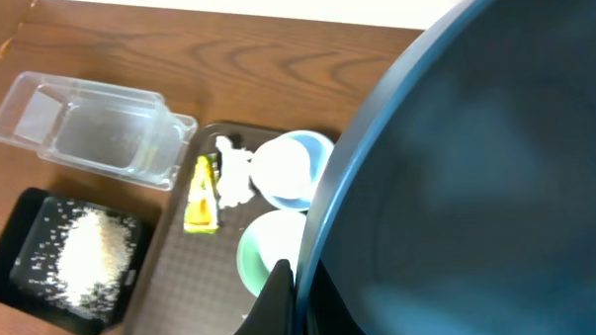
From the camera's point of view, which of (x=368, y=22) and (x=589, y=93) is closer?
(x=589, y=93)

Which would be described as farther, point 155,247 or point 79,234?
point 79,234

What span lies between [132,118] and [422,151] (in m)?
0.63

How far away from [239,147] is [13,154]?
503mm

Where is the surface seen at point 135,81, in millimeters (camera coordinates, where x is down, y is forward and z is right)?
(-176, 646, -331)

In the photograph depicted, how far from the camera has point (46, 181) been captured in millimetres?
607

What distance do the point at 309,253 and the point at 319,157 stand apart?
0.41m

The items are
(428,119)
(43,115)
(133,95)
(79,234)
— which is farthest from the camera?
(43,115)

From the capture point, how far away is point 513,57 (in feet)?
0.30

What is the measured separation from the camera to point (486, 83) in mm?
96

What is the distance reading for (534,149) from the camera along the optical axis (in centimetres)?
11.1

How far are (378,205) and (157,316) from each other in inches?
19.54

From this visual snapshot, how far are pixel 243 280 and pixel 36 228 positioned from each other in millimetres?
436

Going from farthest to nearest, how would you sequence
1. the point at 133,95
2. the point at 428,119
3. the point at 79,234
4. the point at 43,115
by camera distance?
the point at 43,115, the point at 79,234, the point at 133,95, the point at 428,119

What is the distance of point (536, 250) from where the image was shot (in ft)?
0.41

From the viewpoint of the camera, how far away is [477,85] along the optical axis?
0.10 meters

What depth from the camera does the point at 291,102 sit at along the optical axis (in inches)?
21.82

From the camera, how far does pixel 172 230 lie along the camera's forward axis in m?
0.52

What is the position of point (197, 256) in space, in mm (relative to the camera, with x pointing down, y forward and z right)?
(139, 499, -158)

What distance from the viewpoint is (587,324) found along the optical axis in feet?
0.44

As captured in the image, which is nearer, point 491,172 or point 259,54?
point 491,172

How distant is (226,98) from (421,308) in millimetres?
529

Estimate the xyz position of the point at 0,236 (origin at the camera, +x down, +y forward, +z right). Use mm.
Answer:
(121, 544, -519)
